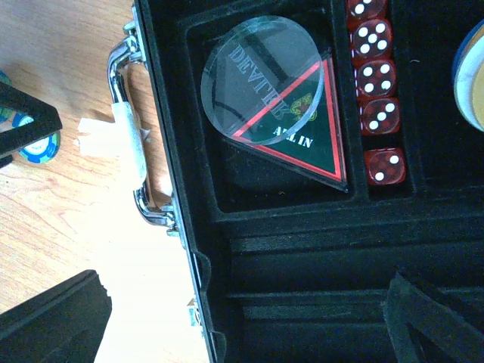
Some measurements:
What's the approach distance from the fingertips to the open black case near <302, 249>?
around 6.1 cm
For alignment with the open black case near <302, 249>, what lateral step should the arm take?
3.2 cm to the right
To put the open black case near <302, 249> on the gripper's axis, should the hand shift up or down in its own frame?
down
